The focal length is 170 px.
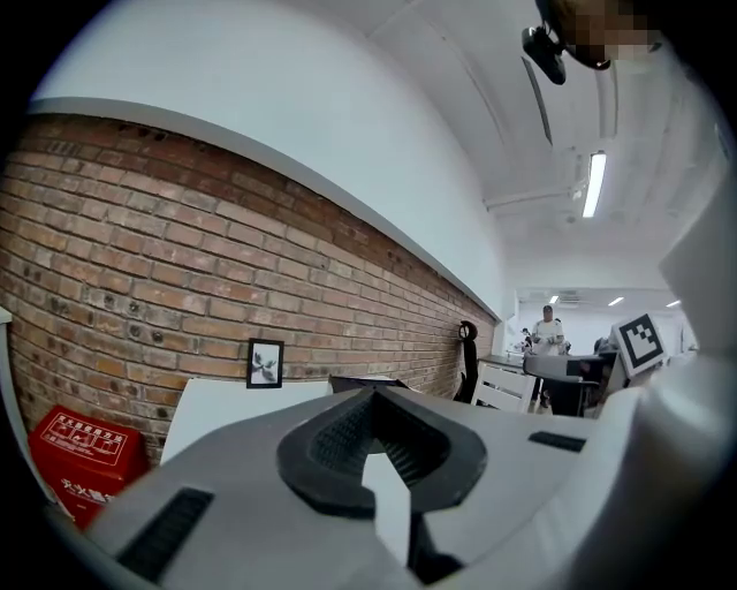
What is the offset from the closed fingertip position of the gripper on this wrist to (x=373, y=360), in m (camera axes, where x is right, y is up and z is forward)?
(0.011, -0.254, 0.701)

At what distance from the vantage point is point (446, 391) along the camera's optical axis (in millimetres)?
1405

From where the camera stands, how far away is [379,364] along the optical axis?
32.92 inches

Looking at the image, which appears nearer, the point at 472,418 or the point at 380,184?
the point at 472,418

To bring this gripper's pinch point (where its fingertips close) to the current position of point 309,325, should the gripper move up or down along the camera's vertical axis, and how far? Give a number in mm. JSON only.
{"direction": "down", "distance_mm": 51}

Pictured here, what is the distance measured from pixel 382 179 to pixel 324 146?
0.277 metres

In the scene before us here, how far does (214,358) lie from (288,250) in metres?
0.415

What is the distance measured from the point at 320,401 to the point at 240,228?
22.84 inches

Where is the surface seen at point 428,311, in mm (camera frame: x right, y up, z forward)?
(402, -102, 1143)

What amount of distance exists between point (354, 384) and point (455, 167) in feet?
5.917

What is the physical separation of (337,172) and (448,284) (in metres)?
1.173

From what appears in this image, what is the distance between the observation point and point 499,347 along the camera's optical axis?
106.17 inches

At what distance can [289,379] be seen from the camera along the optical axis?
546mm

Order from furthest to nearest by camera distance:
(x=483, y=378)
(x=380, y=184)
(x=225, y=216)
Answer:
(x=483, y=378) > (x=380, y=184) > (x=225, y=216)

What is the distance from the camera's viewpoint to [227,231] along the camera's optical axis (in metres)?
0.419

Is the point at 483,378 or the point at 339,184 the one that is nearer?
the point at 339,184

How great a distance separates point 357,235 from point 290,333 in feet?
1.603

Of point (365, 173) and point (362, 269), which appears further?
point (362, 269)

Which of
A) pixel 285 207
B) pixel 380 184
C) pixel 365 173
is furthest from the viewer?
pixel 380 184

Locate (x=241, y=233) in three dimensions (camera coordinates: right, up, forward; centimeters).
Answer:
(-39.6, 19.6, 44.7)

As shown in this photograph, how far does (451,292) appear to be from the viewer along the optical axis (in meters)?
1.396

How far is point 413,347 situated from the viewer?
1.034m

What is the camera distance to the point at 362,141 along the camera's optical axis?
1.873 feet

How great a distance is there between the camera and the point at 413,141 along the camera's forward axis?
82.0cm

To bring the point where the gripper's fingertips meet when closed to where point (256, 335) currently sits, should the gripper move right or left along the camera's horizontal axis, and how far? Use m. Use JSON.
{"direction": "left", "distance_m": 0.364}

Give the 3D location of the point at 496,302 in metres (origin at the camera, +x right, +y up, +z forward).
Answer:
(1.902, -0.087, 2.264)

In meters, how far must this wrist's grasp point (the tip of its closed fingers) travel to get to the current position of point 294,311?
0.530
